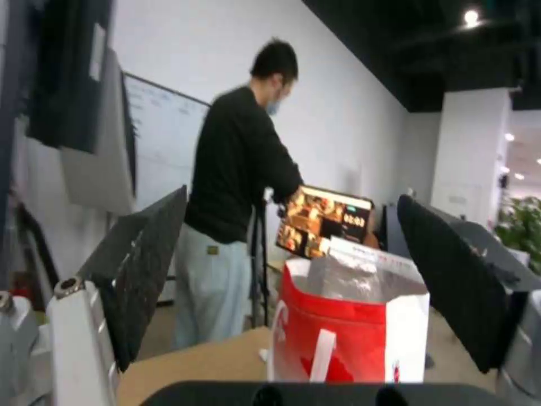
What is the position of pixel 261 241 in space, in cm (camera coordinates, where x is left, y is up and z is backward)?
(5.5, -15.0, -154.5)

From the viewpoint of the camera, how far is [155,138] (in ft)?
8.948

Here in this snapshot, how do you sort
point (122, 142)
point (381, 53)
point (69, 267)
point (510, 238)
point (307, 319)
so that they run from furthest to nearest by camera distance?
point (381, 53), point (510, 238), point (69, 267), point (122, 142), point (307, 319)

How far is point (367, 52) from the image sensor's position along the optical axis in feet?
16.242

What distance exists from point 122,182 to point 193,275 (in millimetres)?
645

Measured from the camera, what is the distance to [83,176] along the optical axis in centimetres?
157.5

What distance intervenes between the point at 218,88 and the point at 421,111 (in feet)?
15.711

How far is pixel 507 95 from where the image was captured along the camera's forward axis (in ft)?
15.343

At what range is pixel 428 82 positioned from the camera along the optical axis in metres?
5.736

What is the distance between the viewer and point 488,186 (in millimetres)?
4755

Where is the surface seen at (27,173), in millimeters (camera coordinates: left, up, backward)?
(1892, 184, -2096)

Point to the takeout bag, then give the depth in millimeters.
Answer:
[349, 332], 410 millimeters

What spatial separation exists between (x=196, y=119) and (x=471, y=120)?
16.298 ft

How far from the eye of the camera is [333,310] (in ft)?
1.387

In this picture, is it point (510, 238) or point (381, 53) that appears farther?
point (381, 53)

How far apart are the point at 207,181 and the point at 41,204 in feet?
5.968

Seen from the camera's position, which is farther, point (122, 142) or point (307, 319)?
point (122, 142)

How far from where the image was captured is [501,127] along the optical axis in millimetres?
4711
